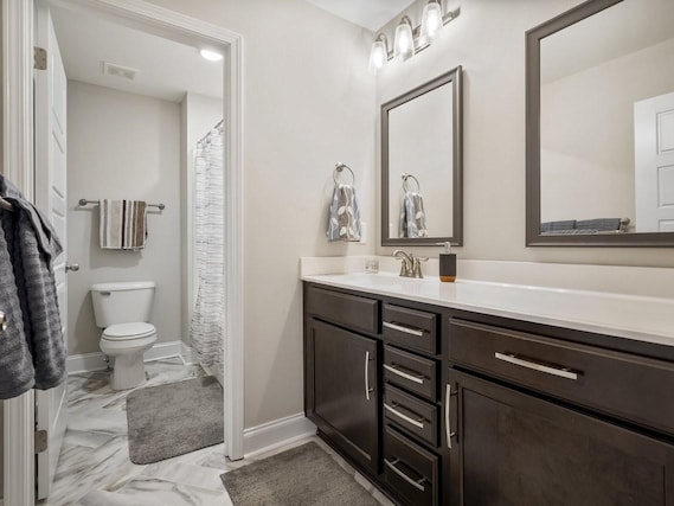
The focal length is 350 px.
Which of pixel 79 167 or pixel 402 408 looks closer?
pixel 402 408

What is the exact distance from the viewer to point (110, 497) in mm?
1451

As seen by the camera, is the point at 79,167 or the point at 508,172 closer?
the point at 508,172

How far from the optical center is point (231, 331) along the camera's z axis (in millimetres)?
1752

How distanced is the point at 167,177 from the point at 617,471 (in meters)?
3.50

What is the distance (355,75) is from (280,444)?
7.09ft

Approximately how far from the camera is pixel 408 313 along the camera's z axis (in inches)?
50.1

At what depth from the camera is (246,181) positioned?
1.77 meters

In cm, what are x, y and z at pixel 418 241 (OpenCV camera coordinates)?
(45, -7, 197)

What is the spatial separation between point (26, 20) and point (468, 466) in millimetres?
2150

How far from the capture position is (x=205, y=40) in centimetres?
167

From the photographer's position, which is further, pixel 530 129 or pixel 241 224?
pixel 241 224

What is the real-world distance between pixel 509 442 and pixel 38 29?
7.28 feet

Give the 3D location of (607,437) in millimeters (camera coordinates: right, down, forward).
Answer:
(591, 405, 779)

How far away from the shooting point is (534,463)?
2.99 feet

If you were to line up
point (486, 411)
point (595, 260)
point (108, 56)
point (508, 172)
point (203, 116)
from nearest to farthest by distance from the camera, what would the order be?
point (486, 411) < point (595, 260) < point (508, 172) < point (108, 56) < point (203, 116)

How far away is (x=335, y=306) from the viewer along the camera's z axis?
5.46ft

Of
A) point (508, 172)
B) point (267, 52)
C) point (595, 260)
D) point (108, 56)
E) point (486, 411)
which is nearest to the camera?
point (486, 411)

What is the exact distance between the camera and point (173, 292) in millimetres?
3276

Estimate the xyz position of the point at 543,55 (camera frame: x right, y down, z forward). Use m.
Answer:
(0.83, -0.80, 1.43)

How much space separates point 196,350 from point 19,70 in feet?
7.01

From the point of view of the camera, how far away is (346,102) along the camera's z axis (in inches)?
83.7

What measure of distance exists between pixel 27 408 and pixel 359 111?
212cm
